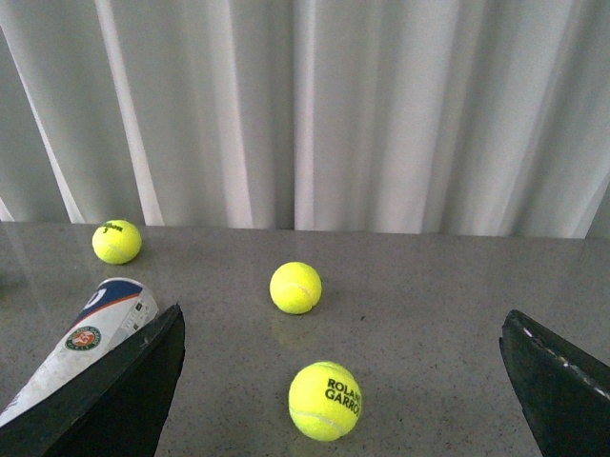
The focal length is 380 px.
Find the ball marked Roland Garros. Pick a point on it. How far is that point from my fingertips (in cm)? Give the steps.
Where the fingertips would meet: pixel (335, 318), depth ≈ 10.0 cm
Ball marked Roland Garros: pixel (326, 401), depth ≈ 33.2 cm
Forward = object depth - fingertip depth = 33.2 - 10.0 = 23.2 cm
Right of the fingertips ≈ 1.1 cm
Down from the fingertips ≈ 12.5 cm
Distance = sqrt(forward^2 + right^2 + down^2) = sqrt(23.2^2 + 1.1^2 + 12.5^2) = 26.4 cm
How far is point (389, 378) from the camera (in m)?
0.42
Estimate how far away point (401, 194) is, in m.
0.67
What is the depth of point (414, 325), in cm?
49.4
